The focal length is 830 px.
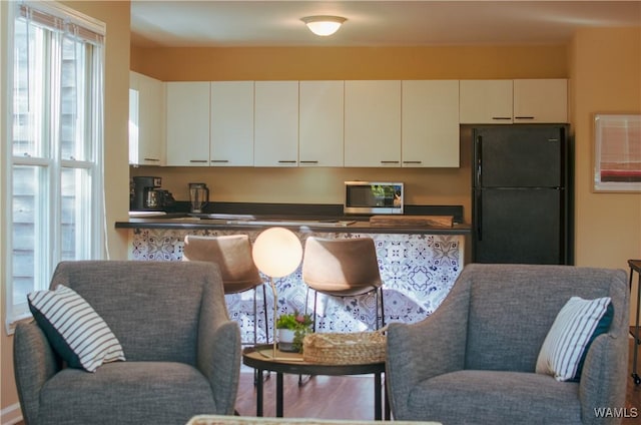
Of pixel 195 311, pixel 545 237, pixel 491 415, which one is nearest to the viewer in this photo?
pixel 491 415

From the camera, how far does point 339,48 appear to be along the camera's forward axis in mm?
7641

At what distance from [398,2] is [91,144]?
7.88 ft

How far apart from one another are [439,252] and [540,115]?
106 inches

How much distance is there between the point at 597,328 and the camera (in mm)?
3031

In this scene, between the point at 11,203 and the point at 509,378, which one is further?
the point at 11,203

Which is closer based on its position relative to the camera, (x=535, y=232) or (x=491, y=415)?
(x=491, y=415)

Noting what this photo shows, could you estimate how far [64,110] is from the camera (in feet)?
15.0

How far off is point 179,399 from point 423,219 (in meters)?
2.48

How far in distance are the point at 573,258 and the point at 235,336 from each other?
4589 millimetres

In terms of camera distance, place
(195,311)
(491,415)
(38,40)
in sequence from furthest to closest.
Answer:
(38,40) → (195,311) → (491,415)

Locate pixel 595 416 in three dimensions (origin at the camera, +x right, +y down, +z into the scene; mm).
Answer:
(942, 699, 2842)

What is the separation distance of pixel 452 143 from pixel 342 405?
3.53 m

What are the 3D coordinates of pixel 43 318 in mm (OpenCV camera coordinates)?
(-1072, 409, 3211)

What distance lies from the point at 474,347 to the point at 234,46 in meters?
4.99

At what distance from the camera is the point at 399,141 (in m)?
7.31

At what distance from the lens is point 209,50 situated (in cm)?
779

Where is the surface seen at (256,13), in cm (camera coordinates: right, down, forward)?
(-48, -151, 628)

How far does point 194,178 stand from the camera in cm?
795

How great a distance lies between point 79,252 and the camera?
479 centimetres

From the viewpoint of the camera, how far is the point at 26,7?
403 centimetres

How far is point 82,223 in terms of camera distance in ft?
15.7

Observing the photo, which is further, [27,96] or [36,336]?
[27,96]
